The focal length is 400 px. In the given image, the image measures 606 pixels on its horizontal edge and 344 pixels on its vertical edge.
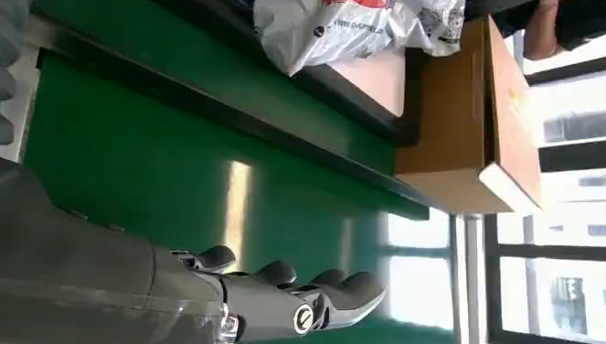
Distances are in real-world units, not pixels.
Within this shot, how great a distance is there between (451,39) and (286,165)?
199mm

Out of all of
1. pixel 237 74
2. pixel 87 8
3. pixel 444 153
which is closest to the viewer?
pixel 87 8

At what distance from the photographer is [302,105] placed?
354 millimetres

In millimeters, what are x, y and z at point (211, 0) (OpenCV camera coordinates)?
(-59, -110, 250)

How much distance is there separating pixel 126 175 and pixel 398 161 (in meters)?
0.31

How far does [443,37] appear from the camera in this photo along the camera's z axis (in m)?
0.38

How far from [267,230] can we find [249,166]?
64 mm

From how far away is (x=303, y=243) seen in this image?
415 mm

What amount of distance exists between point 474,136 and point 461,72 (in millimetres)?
82

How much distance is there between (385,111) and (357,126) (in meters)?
0.03

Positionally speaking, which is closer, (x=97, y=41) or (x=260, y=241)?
(x=97, y=41)

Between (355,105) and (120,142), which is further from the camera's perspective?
(355,105)

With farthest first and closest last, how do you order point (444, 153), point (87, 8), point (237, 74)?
point (444, 153) → point (237, 74) → point (87, 8)

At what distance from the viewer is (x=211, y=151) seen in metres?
0.33

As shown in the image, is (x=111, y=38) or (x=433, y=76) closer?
(x=111, y=38)

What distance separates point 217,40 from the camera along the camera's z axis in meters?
0.28

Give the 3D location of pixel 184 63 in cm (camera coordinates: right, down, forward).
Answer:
(-8.0, -7.3, 26.1)

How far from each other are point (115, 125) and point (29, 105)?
0.05 meters

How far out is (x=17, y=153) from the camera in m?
0.22

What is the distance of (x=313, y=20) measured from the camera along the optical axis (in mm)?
236

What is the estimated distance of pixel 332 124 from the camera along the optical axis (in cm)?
38.6

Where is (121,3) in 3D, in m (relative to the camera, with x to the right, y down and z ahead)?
(-0.109, -0.101, 0.228)

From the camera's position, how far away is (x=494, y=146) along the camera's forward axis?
420mm
